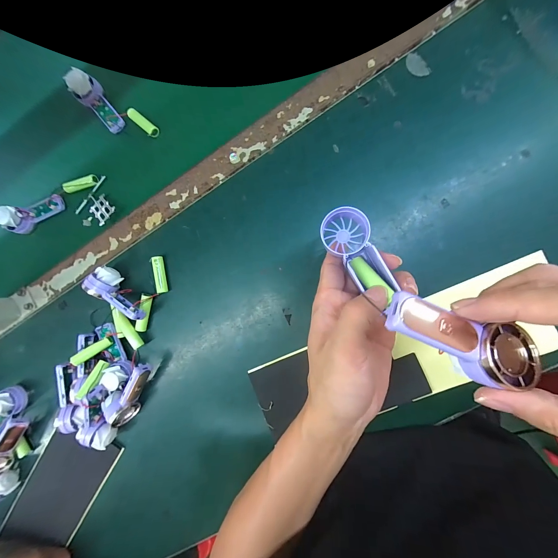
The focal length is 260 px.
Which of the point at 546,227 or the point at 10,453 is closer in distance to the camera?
the point at 546,227

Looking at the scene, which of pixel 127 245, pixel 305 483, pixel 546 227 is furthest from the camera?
pixel 127 245

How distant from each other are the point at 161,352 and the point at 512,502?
1.338 ft

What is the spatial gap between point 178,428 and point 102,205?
13.36 inches

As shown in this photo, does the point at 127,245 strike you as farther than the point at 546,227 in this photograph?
Yes

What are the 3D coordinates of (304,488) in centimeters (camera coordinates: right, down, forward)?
(2.2, 18.2, 22.4)

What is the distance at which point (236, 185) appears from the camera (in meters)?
0.34

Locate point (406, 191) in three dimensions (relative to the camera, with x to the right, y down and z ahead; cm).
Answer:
(15.5, -10.7, 31.4)

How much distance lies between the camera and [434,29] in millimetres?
310

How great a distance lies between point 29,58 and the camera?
518 millimetres

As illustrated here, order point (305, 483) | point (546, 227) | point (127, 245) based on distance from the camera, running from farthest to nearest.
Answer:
point (127, 245)
point (546, 227)
point (305, 483)

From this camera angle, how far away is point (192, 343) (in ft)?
1.19

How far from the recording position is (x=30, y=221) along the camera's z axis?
390mm

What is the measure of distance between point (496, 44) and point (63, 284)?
25.79 inches

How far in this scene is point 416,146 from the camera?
0.31 meters

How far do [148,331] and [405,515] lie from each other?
360mm

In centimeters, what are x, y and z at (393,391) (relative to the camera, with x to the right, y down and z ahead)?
(14.2, 13.9, 32.0)

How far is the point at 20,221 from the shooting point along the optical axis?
0.38m

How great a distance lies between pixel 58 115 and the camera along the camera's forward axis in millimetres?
379

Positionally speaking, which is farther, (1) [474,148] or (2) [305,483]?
(1) [474,148]

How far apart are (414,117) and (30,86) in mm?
753

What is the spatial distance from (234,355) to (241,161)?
26.1 centimetres

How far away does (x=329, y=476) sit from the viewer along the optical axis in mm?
227
